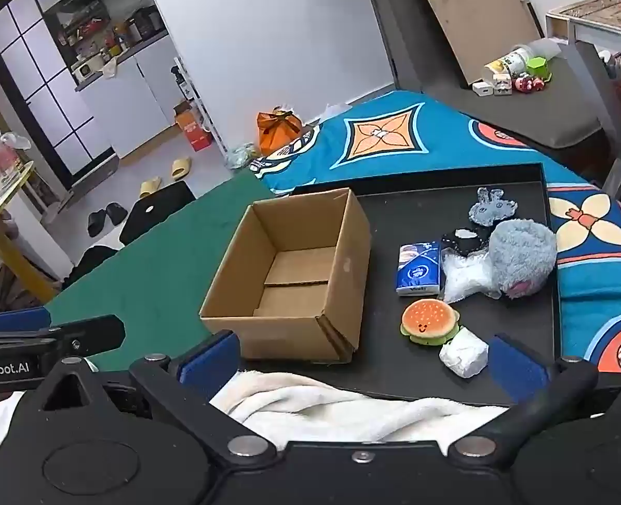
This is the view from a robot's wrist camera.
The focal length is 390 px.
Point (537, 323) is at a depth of 0.346 m.
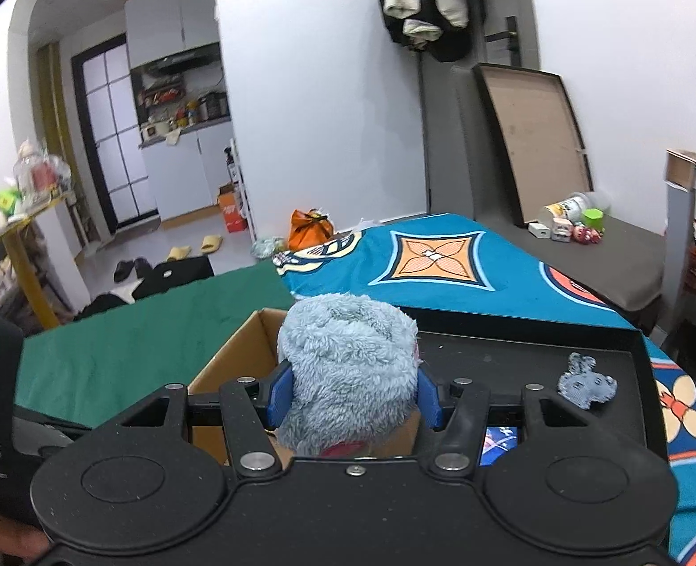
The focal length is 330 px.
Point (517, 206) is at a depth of 0.659 m.
